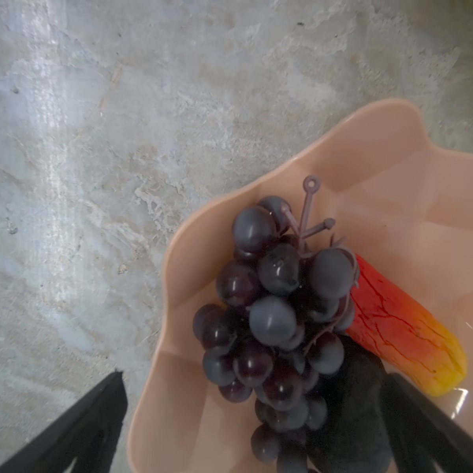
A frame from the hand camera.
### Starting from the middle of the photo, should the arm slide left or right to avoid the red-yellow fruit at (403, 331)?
left

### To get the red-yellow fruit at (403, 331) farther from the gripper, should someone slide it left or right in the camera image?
right

